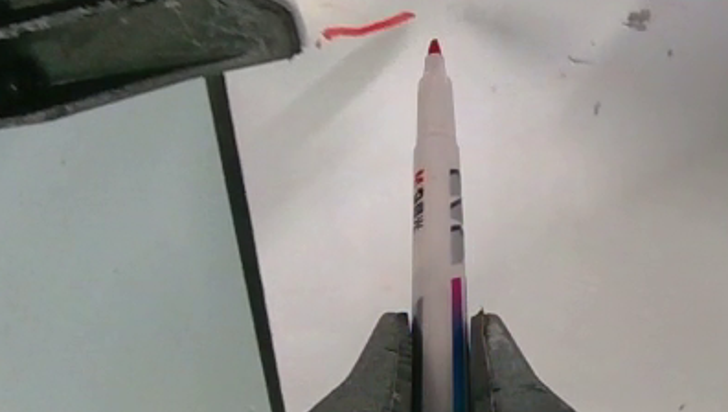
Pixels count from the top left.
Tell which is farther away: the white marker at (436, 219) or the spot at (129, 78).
The spot at (129, 78).
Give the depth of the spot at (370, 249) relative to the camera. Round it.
27 centimetres.
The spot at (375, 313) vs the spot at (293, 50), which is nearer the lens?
The spot at (293, 50).
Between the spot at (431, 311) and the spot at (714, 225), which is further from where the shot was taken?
The spot at (714, 225).
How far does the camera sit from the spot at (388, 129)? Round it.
24 centimetres.
